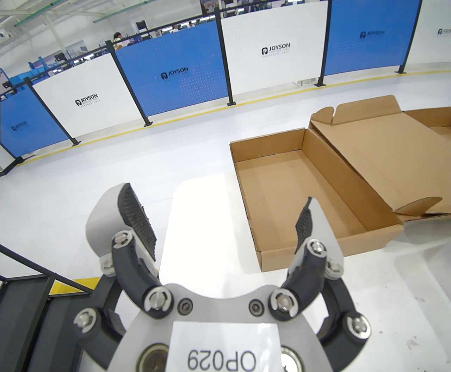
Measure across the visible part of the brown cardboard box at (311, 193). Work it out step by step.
True span ~ 22.3 cm
Endpoints: (246, 208), (366, 182)
Span in the image = sqrt((366 - 246)**2 + (208 - 182)**2) = 123 px
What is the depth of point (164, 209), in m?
1.407
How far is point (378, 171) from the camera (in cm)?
31.5
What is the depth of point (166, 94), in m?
2.652
